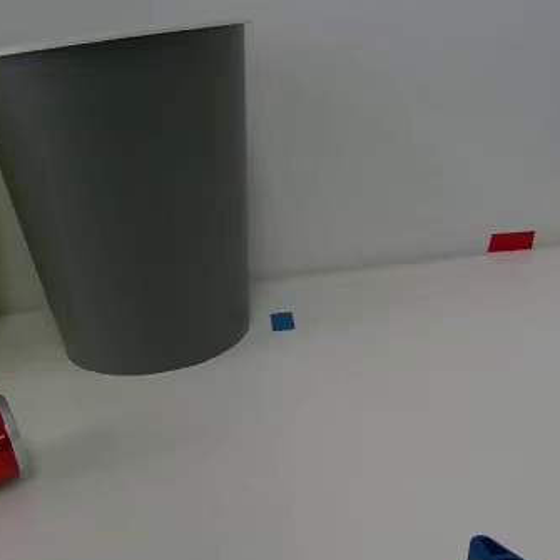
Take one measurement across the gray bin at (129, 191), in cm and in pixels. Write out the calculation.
Actual size ≈ 22.4 cm
Opposite edges: (100, 41), (142, 373)
Size in the image = √((142 - 100)² + (373 - 41)²) = 335 px
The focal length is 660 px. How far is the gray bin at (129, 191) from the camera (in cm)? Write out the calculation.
Depth = focal length × actual size / size in the image = 660 × 22.4 / 335 = 44.1 cm
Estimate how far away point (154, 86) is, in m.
0.39
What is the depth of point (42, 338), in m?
0.58
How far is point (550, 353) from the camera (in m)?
0.45
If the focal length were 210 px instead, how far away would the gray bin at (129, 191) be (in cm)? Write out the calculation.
Depth = focal length × actual size / size in the image = 210 × 22.4 / 335 = 14.0 cm
